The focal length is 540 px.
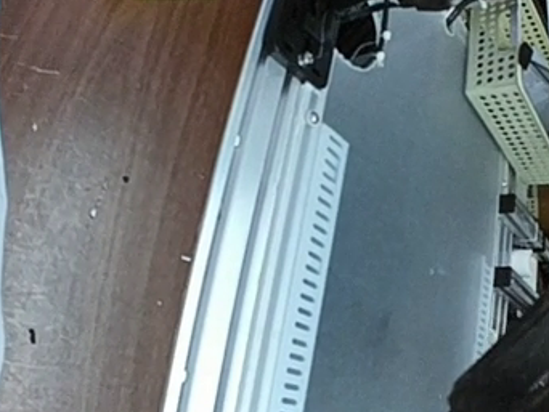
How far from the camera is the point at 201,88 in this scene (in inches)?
13.65

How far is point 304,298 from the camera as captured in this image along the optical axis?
40.0 centimetres

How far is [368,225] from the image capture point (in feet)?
1.556

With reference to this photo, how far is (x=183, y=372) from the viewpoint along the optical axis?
0.314 m

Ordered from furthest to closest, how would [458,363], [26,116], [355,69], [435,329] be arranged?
[458,363] → [435,329] → [355,69] → [26,116]

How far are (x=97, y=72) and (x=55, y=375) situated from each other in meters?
0.165

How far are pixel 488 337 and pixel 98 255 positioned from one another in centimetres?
57.6

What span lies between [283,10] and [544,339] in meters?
0.360

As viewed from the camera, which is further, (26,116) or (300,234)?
(300,234)

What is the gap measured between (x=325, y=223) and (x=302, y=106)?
9.4cm

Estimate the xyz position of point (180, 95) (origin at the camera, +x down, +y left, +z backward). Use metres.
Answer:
(-0.070, 0.059, -0.333)

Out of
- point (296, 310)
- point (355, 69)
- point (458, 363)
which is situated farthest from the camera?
point (458, 363)

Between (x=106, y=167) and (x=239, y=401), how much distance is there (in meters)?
0.174

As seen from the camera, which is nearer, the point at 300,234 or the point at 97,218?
the point at 97,218

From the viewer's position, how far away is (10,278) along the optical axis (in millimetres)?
242

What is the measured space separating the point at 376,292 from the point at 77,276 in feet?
0.932

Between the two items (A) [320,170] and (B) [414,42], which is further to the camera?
(B) [414,42]

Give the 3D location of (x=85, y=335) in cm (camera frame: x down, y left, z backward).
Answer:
(6.7, 10.1, -27.0)

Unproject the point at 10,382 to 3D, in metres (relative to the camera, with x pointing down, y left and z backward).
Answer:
(0.083, 0.131, -0.234)

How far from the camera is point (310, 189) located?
1.372 ft

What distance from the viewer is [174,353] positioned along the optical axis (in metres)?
0.311

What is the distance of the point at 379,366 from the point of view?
0.468 m

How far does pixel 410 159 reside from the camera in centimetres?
54.6
